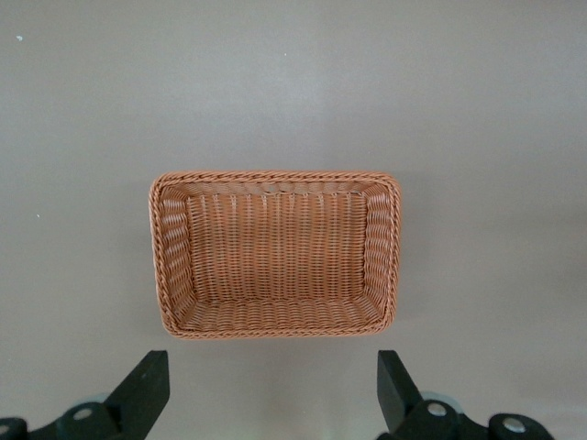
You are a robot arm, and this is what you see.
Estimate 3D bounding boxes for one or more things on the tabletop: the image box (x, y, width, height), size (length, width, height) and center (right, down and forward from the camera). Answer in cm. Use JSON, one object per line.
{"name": "brown wicker basket", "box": [150, 170, 250, 169], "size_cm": [33.9, 23.9, 6.1], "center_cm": [-2.2, 4.9, 52.7]}

